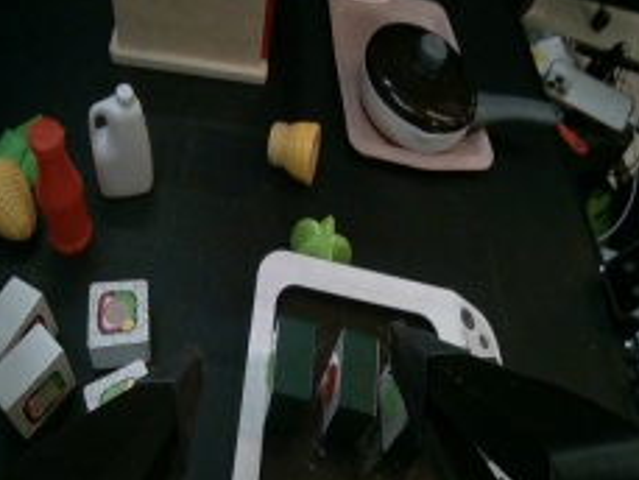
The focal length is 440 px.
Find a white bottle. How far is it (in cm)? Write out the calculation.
Pixel: (121, 138)
Opposite edges: (93, 145), (148, 136)
Span in pixels = sqrt((148 - 93)^2 + (145 - 136)^2) = 56 px
Actual span ≈ 3.7 cm
Depth = focal length * actual span / span in pixels = 440 * 3.7 / 56 = 29.1 cm
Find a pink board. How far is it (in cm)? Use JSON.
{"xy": [352, 18], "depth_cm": 49.6}
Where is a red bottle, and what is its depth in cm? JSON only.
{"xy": [48, 177], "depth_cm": 26.3}
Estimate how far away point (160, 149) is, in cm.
36.1
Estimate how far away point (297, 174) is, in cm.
35.9
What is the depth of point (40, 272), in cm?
29.5
